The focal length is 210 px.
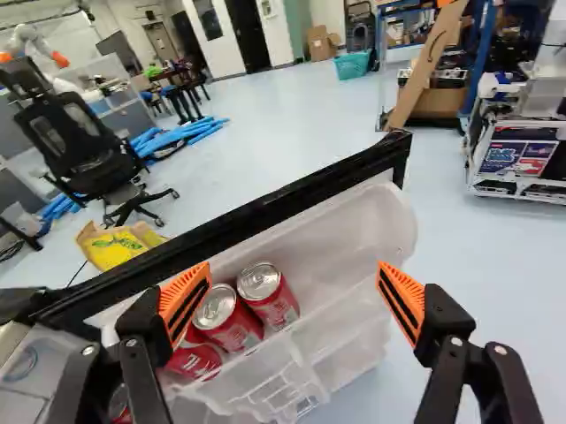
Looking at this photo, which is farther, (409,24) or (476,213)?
(409,24)

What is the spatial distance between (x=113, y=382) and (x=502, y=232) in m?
1.432

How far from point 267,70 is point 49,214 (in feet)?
19.874

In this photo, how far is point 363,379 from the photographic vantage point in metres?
0.714

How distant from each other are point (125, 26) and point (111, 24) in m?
0.303

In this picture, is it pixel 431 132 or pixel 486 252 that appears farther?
pixel 431 132

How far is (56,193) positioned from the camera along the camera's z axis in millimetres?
2287

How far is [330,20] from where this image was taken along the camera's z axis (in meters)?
5.005

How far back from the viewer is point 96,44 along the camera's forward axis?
505.9 centimetres

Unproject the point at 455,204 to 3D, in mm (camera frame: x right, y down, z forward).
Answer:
(930, -89, 1192)

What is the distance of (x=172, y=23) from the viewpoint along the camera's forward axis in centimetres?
585.9

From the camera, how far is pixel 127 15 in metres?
5.211

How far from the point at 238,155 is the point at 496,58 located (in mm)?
2186

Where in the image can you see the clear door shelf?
(332, 309)

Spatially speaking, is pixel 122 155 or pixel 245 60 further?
pixel 245 60

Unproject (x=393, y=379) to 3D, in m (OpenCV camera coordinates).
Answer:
(0.340, 0.535, 0.702)

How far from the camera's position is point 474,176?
3.584ft

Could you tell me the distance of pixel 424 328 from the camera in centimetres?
11.5
